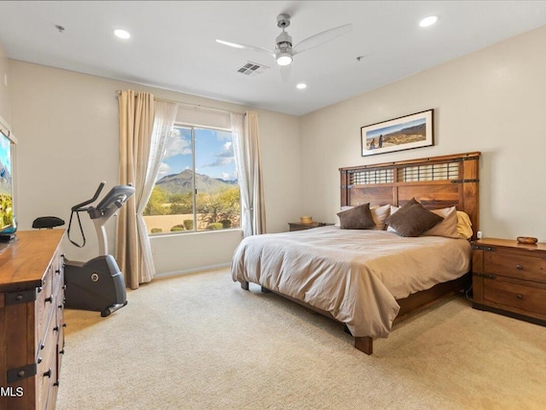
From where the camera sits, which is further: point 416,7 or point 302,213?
point 302,213

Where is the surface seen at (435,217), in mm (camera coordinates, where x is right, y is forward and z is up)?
(1970, 3468, -153)

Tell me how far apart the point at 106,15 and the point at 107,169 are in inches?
77.4

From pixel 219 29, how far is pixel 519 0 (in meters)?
2.73

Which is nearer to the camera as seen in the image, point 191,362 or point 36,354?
point 36,354

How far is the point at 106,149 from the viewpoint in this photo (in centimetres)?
378

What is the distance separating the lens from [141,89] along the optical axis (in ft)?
13.2

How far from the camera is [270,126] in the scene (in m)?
5.50

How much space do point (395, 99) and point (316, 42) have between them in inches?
73.1

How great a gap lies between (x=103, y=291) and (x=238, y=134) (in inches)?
128

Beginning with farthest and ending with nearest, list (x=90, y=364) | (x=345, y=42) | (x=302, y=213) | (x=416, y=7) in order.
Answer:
(x=302, y=213)
(x=345, y=42)
(x=416, y=7)
(x=90, y=364)

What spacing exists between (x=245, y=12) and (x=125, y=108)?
2.24m

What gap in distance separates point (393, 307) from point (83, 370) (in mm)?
2366

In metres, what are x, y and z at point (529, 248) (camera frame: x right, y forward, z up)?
(2.43, 2.74, -0.41)

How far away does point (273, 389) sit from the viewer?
5.86 feet

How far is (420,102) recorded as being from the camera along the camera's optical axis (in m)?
3.99

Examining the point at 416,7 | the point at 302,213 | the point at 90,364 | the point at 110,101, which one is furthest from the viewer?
the point at 302,213

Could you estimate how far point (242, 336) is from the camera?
244cm

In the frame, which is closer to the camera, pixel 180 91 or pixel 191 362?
pixel 191 362

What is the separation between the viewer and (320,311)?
2600 mm

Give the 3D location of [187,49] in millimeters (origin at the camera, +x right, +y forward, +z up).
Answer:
(-984, 3123, 1779)

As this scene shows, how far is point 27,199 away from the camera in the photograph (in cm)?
328

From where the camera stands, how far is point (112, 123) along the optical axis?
382 centimetres
